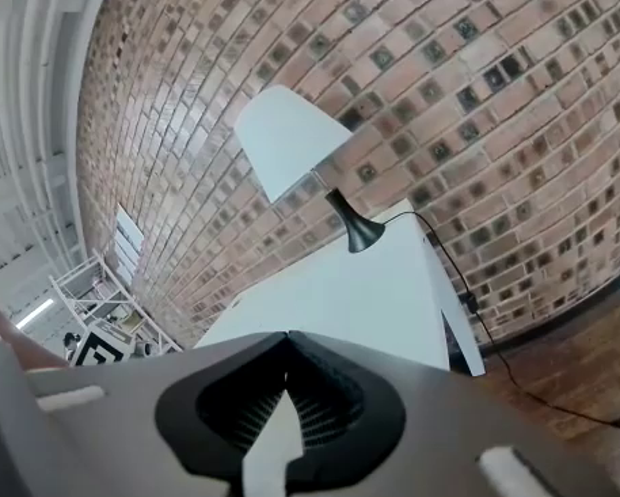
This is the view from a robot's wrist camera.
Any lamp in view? yes
